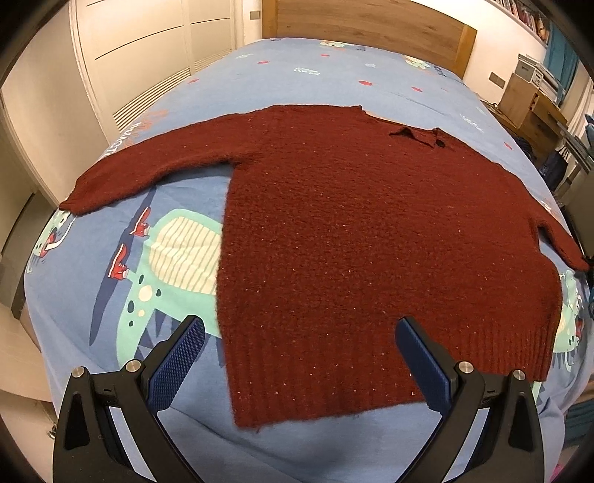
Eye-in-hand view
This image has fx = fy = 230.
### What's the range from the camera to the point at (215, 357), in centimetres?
~17.1cm

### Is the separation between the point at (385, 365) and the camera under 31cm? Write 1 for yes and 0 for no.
1

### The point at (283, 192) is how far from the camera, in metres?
~0.238m

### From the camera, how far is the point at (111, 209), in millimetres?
~254mm

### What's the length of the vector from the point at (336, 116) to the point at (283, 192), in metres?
~0.199m

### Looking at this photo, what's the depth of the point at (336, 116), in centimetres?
~32.8cm

